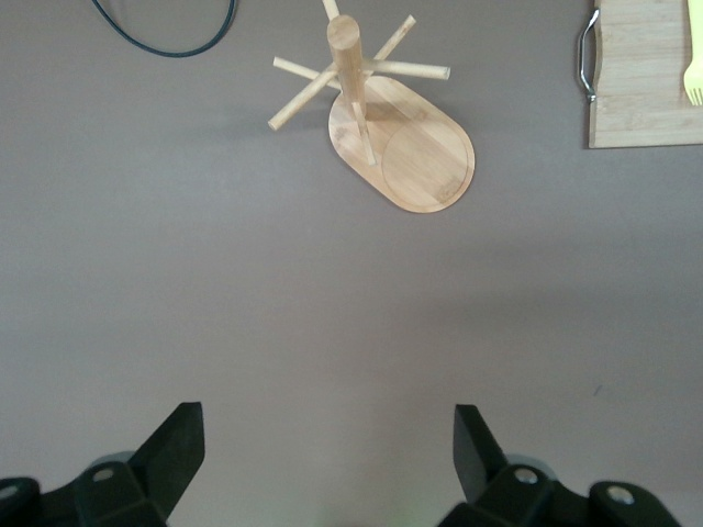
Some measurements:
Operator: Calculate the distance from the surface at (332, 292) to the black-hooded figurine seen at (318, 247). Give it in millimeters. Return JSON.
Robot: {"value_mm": null}
Operator: Give a pixel on a rack, and its distance along the optical axis in millimeters. Return JSON.
Robot: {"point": [400, 133], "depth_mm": 585}
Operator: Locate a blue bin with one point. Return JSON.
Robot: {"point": null}
